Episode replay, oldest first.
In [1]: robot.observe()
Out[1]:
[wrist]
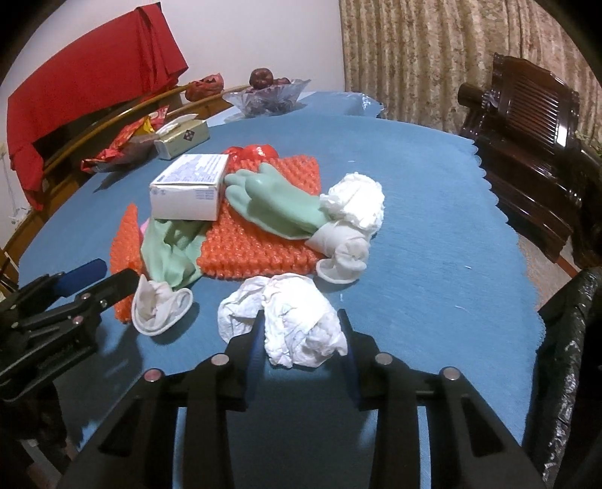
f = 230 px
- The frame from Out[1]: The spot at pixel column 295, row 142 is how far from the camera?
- 360 millimetres.
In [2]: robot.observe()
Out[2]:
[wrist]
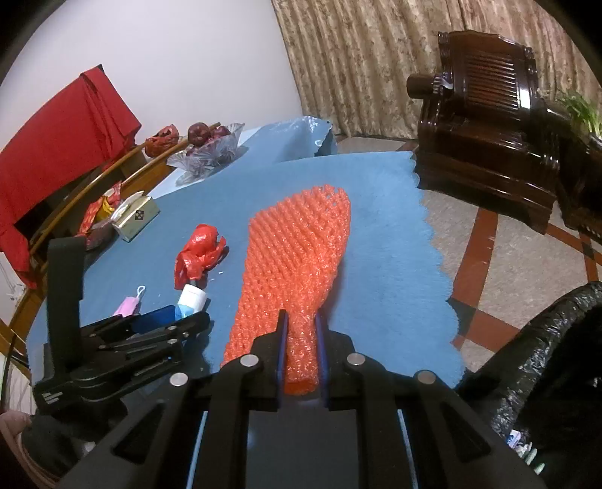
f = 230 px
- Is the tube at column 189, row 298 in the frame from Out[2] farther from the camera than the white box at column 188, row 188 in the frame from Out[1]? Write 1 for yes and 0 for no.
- 1
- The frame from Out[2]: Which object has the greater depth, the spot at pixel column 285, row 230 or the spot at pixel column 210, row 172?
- The spot at pixel column 210, row 172.
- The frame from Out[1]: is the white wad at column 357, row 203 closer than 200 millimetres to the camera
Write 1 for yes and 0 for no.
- 1
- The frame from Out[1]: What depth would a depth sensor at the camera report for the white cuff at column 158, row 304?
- 129 millimetres.
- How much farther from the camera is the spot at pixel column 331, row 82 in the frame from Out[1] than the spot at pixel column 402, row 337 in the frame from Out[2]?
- 1744 millimetres.
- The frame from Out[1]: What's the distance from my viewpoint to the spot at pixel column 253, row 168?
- 223 millimetres.
